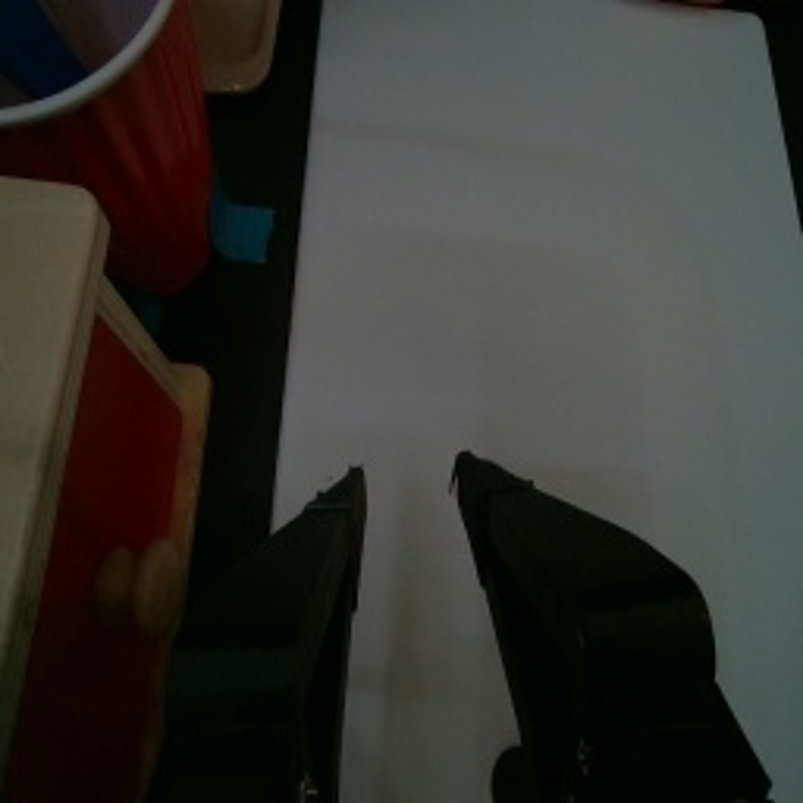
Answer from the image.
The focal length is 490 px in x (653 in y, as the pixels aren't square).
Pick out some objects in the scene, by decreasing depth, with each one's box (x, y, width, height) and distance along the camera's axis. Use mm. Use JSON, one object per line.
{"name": "beige tray", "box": [191, 0, 91, 94], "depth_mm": 247}
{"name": "white board", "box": [276, 0, 527, 803], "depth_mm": 233}
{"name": "blue tape", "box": [210, 182, 66, 81], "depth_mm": 224}

